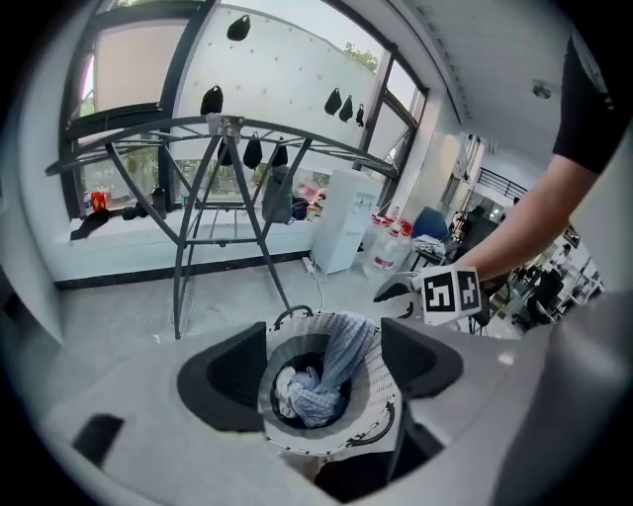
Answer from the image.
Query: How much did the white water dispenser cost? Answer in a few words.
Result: Can't tell from the photo.
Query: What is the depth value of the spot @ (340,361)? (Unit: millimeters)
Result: Estimated at 486 mm.
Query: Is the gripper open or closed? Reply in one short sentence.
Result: The gripper is open.
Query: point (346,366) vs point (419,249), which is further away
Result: Point (419,249) is farther.
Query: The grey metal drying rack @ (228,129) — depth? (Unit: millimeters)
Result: 259 mm.
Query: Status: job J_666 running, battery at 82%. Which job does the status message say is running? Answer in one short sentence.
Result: The running job is J_666.
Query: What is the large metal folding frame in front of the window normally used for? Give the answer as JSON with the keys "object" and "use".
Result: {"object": "drying rack", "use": "hanging wet laundry to dry"}
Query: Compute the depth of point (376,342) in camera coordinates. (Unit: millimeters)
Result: 458 mm or so.
